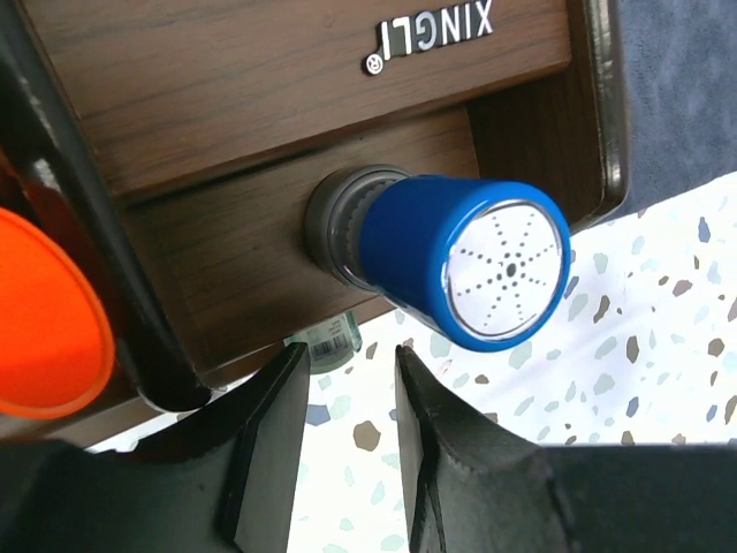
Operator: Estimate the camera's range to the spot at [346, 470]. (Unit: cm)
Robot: 23.8 cm from the camera.
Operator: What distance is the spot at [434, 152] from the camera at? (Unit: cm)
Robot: It's roughly 13.0 cm from the lens.
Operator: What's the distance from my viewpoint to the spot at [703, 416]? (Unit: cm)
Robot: It's about 36.3 cm away.
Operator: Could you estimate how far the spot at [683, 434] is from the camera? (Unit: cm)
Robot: Maybe 35.7 cm.
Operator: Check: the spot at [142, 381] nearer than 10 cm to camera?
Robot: yes
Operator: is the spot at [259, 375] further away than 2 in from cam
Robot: yes
